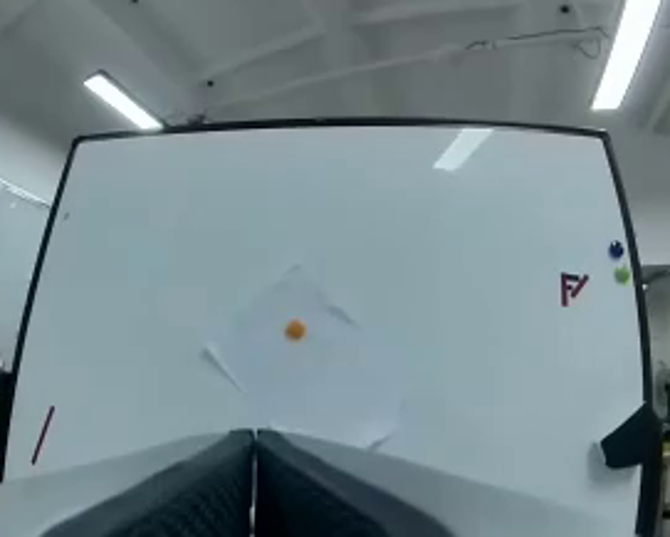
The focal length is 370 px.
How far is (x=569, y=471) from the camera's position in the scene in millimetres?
558

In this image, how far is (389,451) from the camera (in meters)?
0.571

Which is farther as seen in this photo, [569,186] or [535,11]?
[535,11]

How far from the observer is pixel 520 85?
127.33 inches

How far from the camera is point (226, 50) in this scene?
3.086 m

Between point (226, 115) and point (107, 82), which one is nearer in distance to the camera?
point (107, 82)

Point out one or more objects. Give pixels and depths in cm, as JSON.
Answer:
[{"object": "paper", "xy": [305, 357], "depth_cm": 61.5}]

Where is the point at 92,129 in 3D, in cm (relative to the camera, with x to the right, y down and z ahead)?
(-271.9, -159.8, 350.2)

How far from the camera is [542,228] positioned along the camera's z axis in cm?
67.7

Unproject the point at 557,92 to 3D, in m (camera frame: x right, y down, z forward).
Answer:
(2.193, -1.618, 3.252)

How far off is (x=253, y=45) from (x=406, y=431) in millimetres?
3497

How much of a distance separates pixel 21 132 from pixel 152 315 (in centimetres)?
366.1

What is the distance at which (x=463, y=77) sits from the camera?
324.2 centimetres

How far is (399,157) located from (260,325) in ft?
1.361

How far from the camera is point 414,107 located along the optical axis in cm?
367.5

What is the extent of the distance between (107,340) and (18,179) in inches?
133.44

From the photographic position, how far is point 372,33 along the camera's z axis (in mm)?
2971

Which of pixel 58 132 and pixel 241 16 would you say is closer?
pixel 241 16
